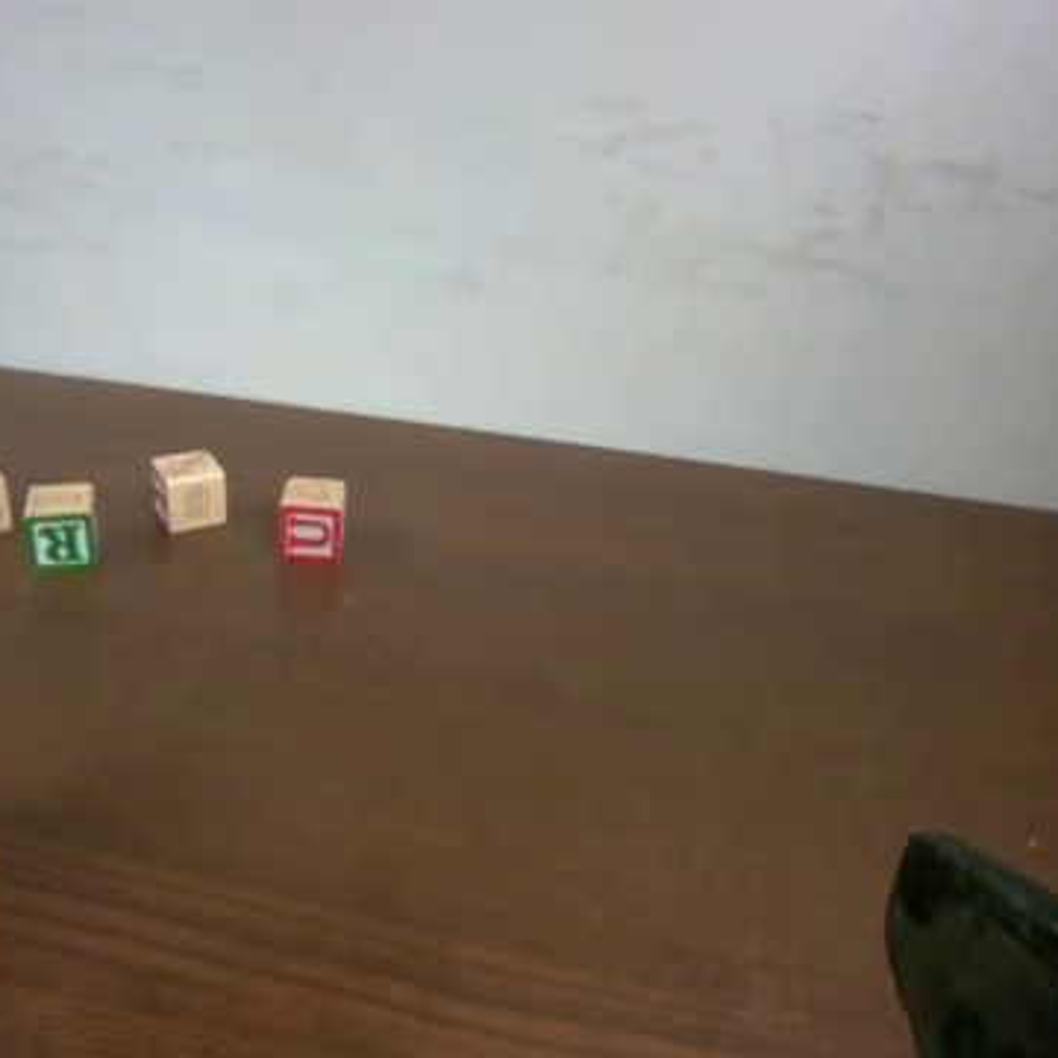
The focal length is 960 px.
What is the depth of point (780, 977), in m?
0.288
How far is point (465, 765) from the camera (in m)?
0.359
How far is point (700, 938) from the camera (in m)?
0.299
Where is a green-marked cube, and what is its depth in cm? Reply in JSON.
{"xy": [63, 504], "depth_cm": 44.5}
